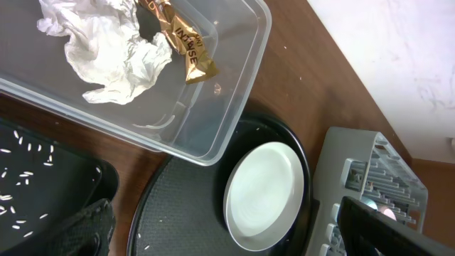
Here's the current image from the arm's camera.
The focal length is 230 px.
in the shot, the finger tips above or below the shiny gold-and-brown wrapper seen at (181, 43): Below.
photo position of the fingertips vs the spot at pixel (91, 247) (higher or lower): Higher.
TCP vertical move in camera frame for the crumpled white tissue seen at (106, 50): Up.
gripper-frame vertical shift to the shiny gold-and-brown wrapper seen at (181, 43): 1.7 in up.
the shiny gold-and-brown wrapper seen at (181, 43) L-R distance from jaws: 2.2 in left.
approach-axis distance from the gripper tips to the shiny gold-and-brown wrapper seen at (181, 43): 8.8 in.
